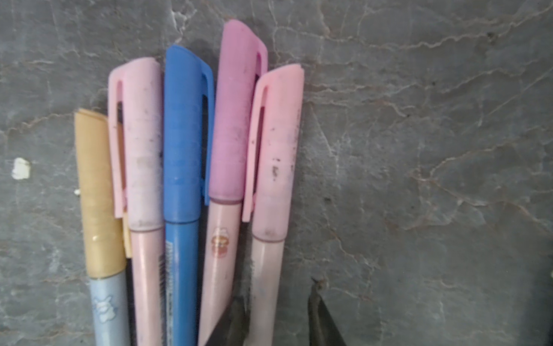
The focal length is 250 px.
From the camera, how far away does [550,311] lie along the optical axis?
10.0 cm

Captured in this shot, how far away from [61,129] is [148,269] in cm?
6.5

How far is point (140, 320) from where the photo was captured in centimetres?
9.7

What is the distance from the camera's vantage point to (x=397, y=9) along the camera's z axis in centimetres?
9.3

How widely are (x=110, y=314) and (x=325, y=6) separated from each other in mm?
135

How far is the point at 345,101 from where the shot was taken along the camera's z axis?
97mm

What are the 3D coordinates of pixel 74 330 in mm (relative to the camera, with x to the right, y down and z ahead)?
(-87, 63, 110)

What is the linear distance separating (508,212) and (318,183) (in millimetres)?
72

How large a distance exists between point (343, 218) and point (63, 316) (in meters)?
0.125

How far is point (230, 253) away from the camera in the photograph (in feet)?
0.307

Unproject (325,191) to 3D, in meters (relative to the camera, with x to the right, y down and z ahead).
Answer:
(0.019, 0.006, 0.100)

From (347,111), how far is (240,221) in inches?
2.25

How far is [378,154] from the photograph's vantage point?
0.098 m

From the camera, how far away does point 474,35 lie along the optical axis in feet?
0.305

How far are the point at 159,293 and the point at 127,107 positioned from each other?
65 mm

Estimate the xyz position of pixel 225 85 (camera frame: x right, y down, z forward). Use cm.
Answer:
(-1.8, -2.8, 8.7)

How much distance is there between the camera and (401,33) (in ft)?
0.308

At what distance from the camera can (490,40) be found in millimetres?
93
